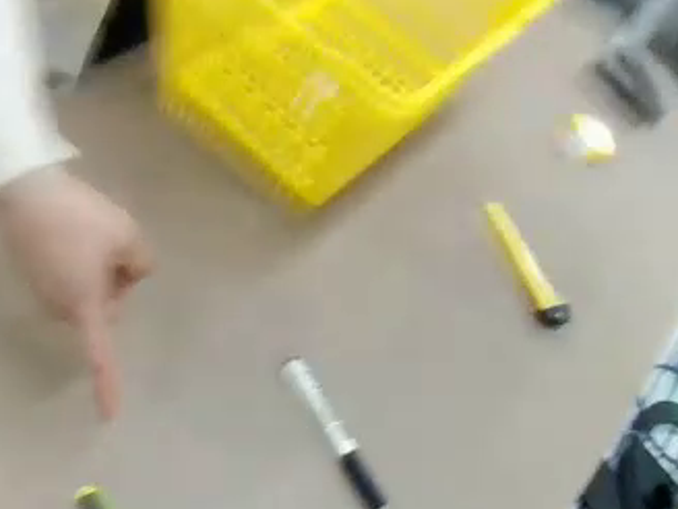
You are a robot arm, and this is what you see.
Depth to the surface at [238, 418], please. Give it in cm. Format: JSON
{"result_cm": 55.7}
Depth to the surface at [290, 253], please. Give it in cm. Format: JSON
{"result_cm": 65.6}
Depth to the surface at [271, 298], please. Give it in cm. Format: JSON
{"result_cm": 62.5}
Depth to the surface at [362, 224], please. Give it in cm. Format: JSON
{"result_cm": 70.4}
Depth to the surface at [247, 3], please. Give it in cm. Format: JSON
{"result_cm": 53.0}
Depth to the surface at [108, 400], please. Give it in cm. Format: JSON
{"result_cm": 47.7}
